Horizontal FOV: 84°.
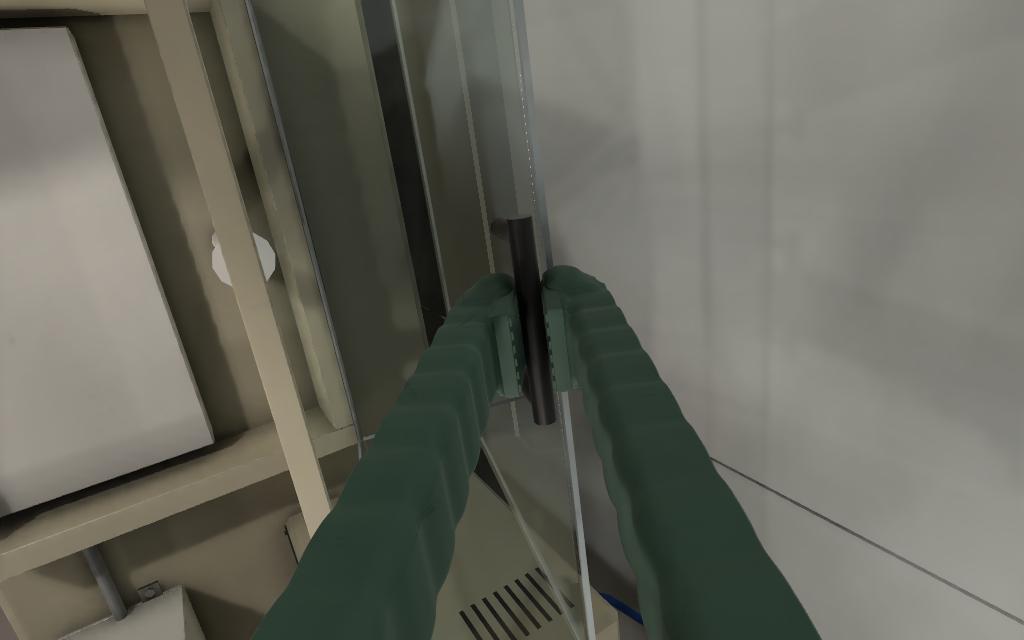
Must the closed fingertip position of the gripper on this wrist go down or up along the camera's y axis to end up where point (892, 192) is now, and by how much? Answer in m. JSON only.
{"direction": "up", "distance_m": 0.072}

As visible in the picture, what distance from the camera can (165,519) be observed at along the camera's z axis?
626 millimetres

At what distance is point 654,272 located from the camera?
1.647ft

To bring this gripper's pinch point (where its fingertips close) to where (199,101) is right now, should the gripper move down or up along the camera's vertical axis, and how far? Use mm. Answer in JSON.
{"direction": "up", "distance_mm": 76}

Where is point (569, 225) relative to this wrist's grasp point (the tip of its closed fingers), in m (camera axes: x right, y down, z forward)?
(0.051, -0.100, 0.359)

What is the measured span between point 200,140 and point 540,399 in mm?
157

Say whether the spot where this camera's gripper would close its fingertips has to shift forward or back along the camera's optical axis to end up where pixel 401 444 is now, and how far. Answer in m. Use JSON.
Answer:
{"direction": "back", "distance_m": 0.106}

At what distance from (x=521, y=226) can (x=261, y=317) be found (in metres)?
0.11

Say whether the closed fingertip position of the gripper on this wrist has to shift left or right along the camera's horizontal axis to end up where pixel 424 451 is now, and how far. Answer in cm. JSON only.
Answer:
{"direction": "left", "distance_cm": 2.8}

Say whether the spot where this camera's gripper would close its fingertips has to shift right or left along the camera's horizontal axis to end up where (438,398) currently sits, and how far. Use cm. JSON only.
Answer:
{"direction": "left", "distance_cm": 2.8}

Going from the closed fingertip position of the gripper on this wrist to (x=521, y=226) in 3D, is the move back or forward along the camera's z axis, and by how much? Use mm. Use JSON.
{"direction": "back", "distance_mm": 27}

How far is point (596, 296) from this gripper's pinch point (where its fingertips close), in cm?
3.6

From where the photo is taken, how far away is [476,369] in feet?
0.56

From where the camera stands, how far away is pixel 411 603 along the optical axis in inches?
3.83

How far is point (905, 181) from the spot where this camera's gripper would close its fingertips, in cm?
23.4

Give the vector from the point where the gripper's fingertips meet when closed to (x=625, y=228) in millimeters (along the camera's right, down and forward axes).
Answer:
(95, -84, 285)

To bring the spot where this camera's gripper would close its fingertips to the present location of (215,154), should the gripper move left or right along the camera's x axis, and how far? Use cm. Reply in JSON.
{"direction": "left", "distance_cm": 11.4}

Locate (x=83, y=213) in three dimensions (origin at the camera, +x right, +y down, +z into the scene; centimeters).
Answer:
(-37.9, -9.4, 49.9)

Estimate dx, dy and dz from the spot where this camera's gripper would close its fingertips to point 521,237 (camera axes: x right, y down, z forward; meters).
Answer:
(-0.005, -0.031, -0.025)

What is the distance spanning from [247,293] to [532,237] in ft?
0.36
